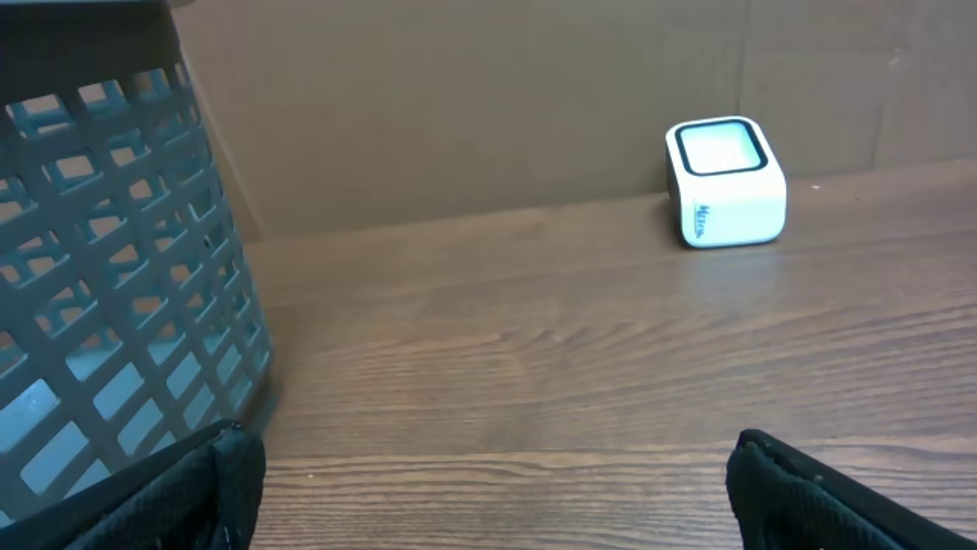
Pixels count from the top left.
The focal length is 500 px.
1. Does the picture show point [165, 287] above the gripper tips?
Yes
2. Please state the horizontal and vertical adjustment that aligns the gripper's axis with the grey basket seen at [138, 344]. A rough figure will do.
Left by 166 mm and down by 59 mm
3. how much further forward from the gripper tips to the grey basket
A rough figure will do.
~123 mm
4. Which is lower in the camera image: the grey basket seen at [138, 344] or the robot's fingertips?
The robot's fingertips
